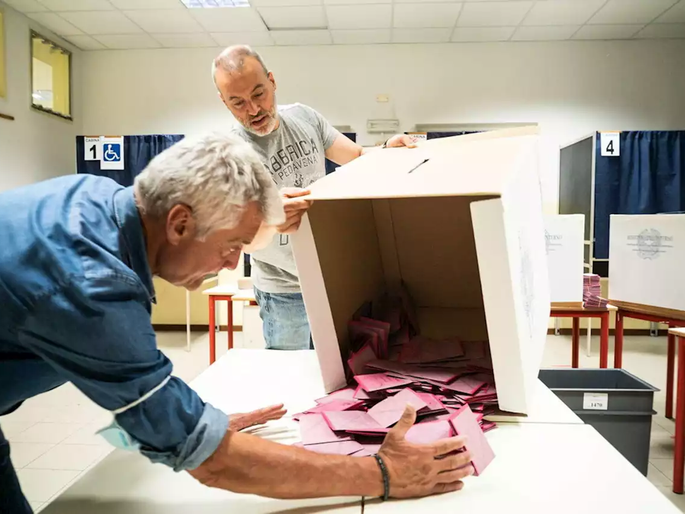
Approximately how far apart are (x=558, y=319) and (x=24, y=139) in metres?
5.01

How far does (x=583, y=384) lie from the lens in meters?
1.82

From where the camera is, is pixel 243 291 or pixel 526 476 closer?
pixel 526 476

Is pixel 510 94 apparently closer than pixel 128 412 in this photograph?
No

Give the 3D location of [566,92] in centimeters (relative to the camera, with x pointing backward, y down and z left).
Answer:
(-456, -156, -213)

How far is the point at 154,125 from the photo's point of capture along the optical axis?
191 inches

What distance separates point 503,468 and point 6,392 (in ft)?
2.24

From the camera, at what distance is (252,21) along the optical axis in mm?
4176

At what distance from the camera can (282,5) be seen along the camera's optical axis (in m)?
3.87

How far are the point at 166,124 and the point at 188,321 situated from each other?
2.11m

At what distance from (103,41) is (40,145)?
3.87 feet

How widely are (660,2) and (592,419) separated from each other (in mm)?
3845

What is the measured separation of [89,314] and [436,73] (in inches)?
184

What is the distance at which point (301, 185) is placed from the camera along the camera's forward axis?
4.94 ft

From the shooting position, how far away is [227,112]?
480 cm

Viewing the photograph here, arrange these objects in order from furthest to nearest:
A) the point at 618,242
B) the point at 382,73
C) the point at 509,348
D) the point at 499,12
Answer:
1. the point at 382,73
2. the point at 499,12
3. the point at 618,242
4. the point at 509,348

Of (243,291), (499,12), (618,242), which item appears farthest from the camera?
(499,12)

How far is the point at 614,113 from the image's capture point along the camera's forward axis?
4.55 m

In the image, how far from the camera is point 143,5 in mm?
3877

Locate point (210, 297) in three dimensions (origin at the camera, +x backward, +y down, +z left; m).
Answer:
(-3.31, 0.28, 0.90)

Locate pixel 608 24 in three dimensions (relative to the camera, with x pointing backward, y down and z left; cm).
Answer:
(-420, -203, -234)

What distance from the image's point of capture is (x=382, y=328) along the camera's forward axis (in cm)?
104

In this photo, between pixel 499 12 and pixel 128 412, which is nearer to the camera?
pixel 128 412
